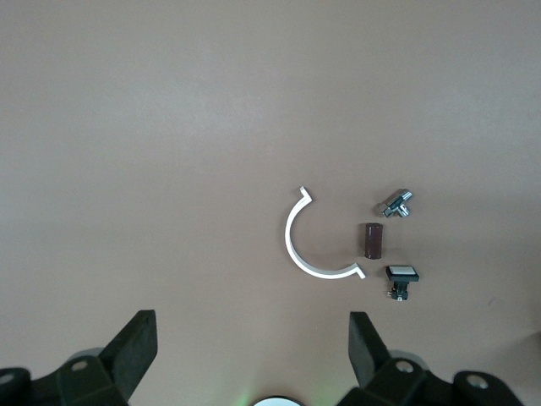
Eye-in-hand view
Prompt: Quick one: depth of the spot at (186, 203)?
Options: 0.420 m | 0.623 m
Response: 0.623 m

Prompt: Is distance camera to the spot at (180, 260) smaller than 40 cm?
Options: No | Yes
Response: No

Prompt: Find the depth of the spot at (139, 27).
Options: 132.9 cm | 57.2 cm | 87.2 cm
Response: 57.2 cm

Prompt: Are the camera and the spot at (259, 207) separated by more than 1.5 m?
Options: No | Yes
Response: No

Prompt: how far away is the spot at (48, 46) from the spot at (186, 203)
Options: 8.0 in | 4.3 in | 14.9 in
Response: 14.9 in

